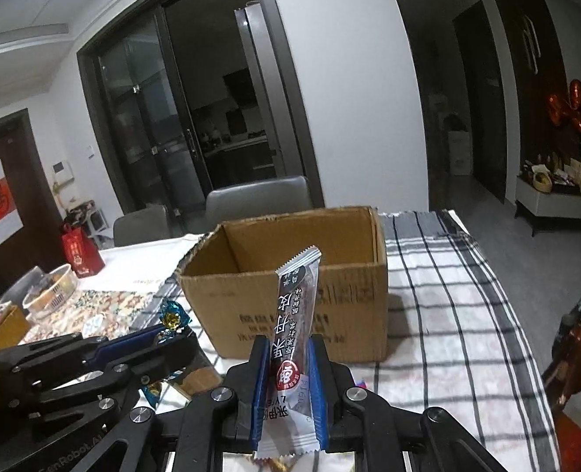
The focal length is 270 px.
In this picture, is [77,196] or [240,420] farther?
[77,196]

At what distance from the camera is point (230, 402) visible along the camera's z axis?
6.9 cm

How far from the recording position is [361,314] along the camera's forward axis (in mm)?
262

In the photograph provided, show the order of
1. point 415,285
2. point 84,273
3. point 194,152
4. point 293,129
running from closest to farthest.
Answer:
1. point 415,285
2. point 84,273
3. point 293,129
4. point 194,152

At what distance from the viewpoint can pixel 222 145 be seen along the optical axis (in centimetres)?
363.0

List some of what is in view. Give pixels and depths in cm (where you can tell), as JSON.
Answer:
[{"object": "red bag", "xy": [80, 253], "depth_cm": 77.1}, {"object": "clear bowl", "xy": [52, 290]}]

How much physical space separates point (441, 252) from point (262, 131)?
140.40 inches

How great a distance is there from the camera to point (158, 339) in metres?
0.143

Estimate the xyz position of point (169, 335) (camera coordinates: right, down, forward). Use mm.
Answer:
(-74, 59, 145)

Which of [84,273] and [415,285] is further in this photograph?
[84,273]

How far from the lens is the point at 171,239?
2.924 ft

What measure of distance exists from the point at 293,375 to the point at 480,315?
13.99 inches

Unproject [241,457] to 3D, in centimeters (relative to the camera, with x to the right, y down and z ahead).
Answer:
(-5.4, 23.8, 21.8)

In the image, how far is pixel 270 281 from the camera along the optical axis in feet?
0.868

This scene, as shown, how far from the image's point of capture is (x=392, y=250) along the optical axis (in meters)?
0.521

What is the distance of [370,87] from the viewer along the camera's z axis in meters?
1.162

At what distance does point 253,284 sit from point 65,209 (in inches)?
97.37

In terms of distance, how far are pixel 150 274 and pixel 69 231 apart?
48.7 centimetres
